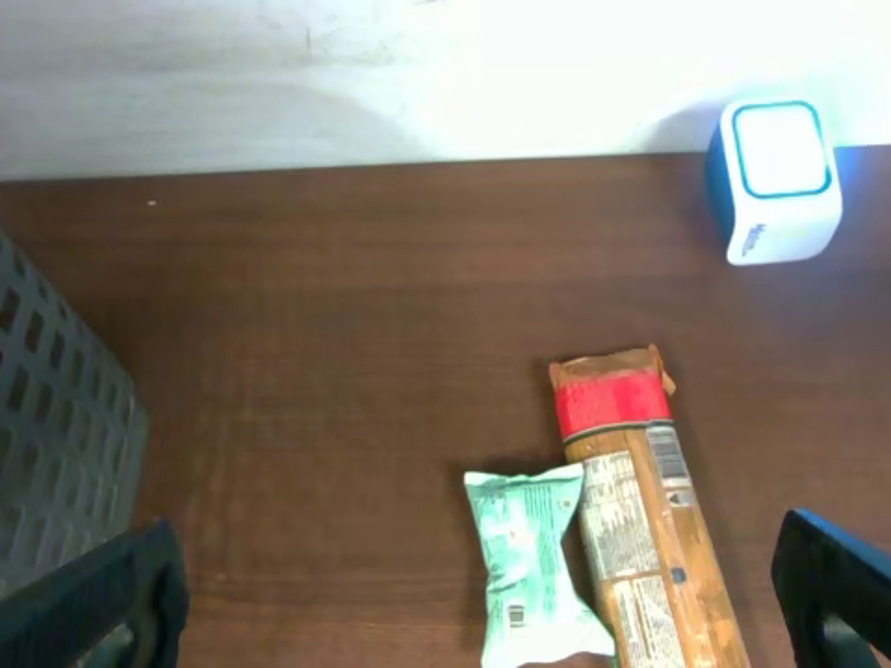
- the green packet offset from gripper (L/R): Right by 3.9 centimetres
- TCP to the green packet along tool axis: 19.1 centimetres
